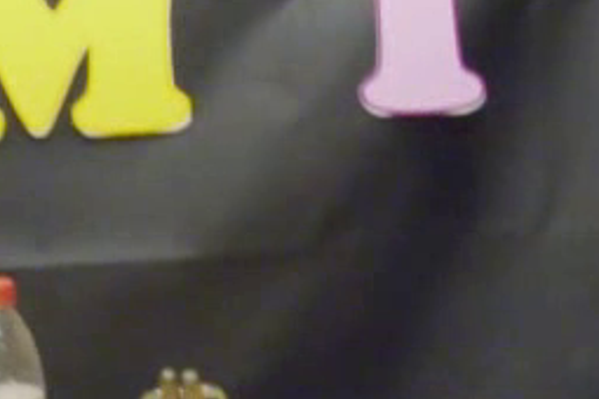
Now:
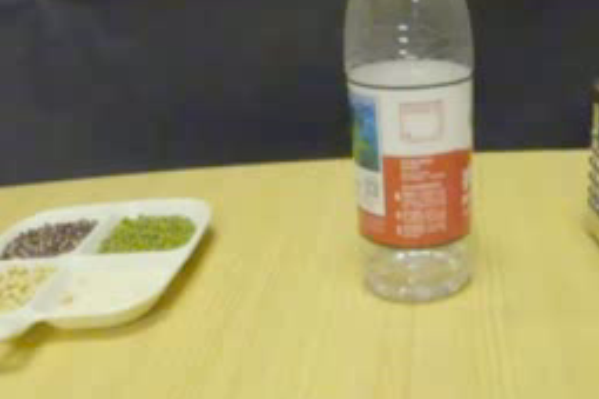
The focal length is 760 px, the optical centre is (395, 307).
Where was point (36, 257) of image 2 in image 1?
out of view
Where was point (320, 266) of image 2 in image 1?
out of view
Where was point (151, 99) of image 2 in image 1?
out of view
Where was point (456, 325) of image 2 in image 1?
out of view
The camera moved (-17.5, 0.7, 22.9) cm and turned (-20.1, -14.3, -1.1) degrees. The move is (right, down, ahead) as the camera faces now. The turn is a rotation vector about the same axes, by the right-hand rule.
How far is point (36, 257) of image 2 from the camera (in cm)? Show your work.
Match in image 1: out of view, so can't triangulate
Estimated depth ≈ 45.5 cm
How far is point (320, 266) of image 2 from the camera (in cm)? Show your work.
Match in image 1: out of view, so can't triangulate
Estimated depth ≈ 45.7 cm
